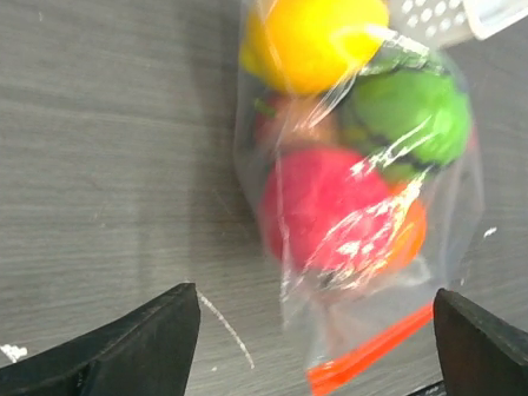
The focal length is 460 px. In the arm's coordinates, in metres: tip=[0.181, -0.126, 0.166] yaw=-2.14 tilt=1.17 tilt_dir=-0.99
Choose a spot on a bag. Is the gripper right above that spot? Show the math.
Bag: at (357, 149)
Going straight down, the gripper lands at: (127, 293)
Offset right in the image ≈ 0.093 m
Offset up in the image ≈ 0.085 m
Image right, in the arm's axes = (cos(yaw), sin(yaw)) = (cos(-2.14), sin(-2.14)) = (-0.539, -0.842)
Image up, in the arm's axes = (-sin(yaw), cos(yaw)) = (0.842, -0.539)
Move = offset right × image right + offset up × image up = 0.093 × (-0.539, -0.842) + 0.085 × (0.842, -0.539) = (0.021, -0.124) m
Target = tip + move = (0.181, -0.126) + (0.021, -0.124) = (0.202, -0.250) m
Length of the move = √(0.021² + (-0.124)²) = 0.126 m
Lined up (within 0.02 m)? 0.126 ≥ 0.02, so no
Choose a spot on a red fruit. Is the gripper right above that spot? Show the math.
Red fruit: at (325, 210)
Going straight down, the gripper lands at: (127, 293)
Offset right in the image ≈ 0.076 m
Offset up in the image ≈ 0.048 m
Image right, in the arm's axes = (cos(yaw), sin(yaw)) = (cos(-2.14), sin(-2.14)) = (-0.539, -0.842)
Image up, in the arm's axes = (-sin(yaw), cos(yaw)) = (0.842, -0.539)
Move = offset right × image right + offset up × image up = 0.076 × (-0.539, -0.842) + 0.048 × (0.842, -0.539) = (-0.001, -0.090) m
Target = tip + move = (0.181, -0.126) + (-0.001, -0.090) = (0.180, -0.216) m
Length of the move = √((-0.001)² + (-0.090)²) = 0.090 m
Lined up (within 0.02 m)? 0.090 ≥ 0.02, so no
